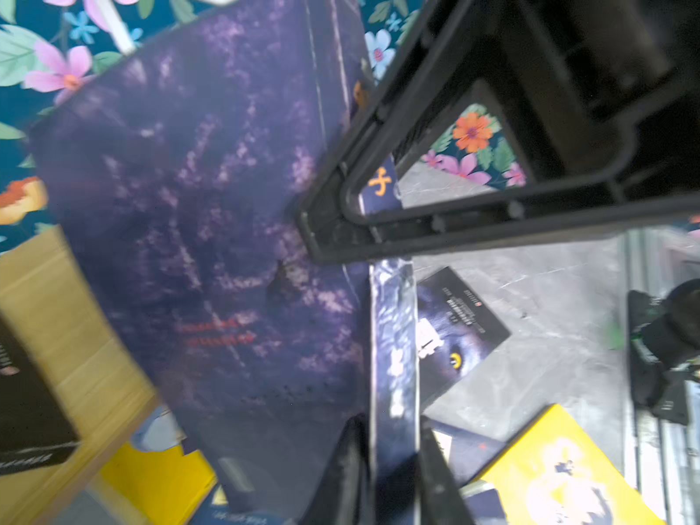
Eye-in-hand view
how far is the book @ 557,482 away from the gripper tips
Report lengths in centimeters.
Around 37.7 centimeters to the book @ 557,482.
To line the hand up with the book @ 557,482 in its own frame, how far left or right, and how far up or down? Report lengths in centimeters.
The gripper should go 19.8 centimeters right and 28.9 centimeters down.
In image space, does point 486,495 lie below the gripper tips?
Yes.
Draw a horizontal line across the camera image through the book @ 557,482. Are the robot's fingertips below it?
No.
